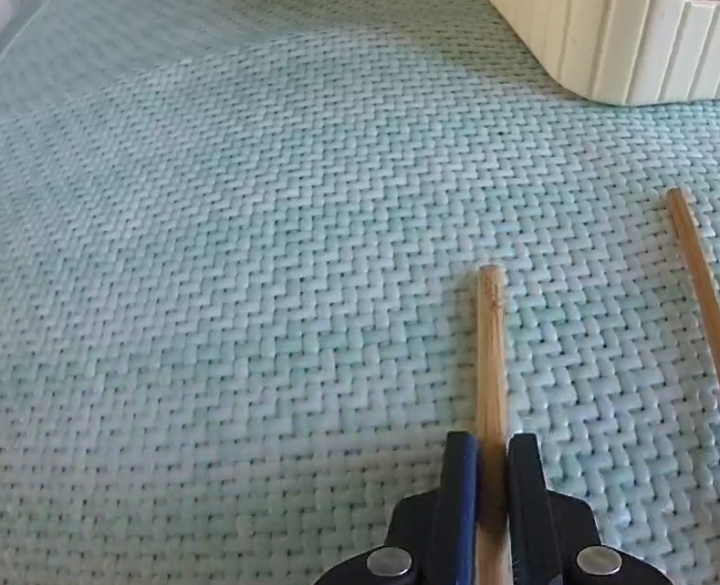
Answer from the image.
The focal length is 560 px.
- nearer the camera? the point at (688, 15) or the point at (482, 9)
Answer in a sentence.
- Out of the point at (688, 15) and the point at (482, 9), closest to the camera is the point at (688, 15).
- The point at (434, 462) further away than the point at (714, 143)?
- no
- Is it the point at (363, 563) or the point at (163, 441) that's farther from the camera? Answer in a sentence.
- Checking the point at (363, 563) against the point at (163, 441), the farther from the camera turns out to be the point at (163, 441).
- How far off is the point at (351, 214) from whoever took this picture? Answer in a sentence.
- Relative to the camera, the point at (351, 214) sits at a depth of 17.3 cm.
- Roughly how far is the point at (434, 462) from the point at (363, 563) in the actual scene? Answer in a sentence.
- A straight line from the point at (434, 462) to the point at (363, 563) would be 5.0 cm long.
